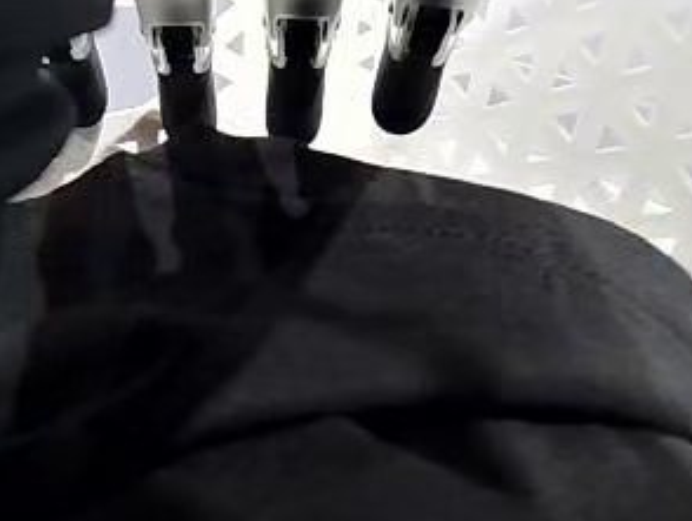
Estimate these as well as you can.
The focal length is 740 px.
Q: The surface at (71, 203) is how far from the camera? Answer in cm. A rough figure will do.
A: It's 12 centimeters away.
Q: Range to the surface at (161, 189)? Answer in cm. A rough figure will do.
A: It's 12 centimeters away.
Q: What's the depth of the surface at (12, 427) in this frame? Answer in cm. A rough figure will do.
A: About 10 centimeters from the camera.
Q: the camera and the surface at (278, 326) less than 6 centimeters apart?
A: No
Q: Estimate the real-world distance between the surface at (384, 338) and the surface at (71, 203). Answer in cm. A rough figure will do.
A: approx 5 centimeters
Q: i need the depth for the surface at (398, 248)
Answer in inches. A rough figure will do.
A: I'd say 5 inches.
